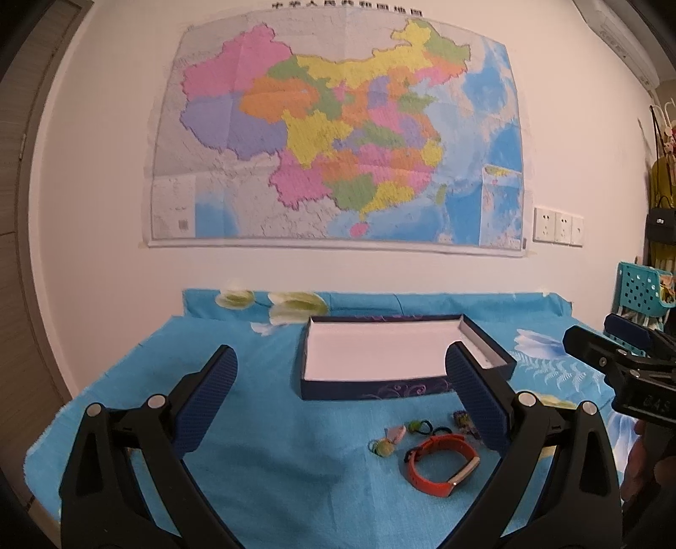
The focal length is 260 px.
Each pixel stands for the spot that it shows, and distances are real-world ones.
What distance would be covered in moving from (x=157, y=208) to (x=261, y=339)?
1.322 ft

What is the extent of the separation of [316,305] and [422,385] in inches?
11.39

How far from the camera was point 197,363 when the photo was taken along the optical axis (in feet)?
1.035

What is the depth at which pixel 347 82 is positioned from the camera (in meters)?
0.439

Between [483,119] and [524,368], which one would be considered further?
[483,119]

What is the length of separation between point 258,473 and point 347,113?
0.579 metres

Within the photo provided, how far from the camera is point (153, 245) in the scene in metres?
0.504

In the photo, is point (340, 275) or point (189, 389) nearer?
point (189, 389)

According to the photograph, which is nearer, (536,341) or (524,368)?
(524,368)

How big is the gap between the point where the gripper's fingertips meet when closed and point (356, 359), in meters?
0.255

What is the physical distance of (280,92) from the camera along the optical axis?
17.34 inches

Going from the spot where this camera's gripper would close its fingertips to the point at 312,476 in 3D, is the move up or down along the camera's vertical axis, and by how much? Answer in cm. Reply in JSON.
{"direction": "down", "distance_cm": 14.1}

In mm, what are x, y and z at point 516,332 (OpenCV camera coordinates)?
(353, 122, 426)

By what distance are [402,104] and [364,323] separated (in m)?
0.450

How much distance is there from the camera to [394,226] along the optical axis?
512mm

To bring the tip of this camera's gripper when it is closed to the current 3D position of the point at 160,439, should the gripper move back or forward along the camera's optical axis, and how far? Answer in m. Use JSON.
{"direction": "back", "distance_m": 0.086}

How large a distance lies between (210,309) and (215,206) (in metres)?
0.220

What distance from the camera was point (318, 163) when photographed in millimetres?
479

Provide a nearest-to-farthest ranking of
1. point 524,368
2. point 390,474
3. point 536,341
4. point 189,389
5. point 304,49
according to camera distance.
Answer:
point 189,389 → point 390,474 → point 524,368 → point 536,341 → point 304,49

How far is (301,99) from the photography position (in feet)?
1.464

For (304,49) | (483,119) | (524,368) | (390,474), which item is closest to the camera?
(390,474)

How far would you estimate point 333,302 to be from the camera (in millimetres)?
520

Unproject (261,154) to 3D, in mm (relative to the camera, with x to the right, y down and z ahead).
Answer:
(-159, -237, 472)

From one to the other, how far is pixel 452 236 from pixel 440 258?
55 mm

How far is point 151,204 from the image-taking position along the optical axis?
48.3 cm

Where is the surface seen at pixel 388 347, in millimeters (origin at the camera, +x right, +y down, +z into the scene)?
(77, 121, 400)

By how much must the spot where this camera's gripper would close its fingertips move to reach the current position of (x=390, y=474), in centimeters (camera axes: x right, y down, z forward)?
(4.5, 14.4, 4.4)
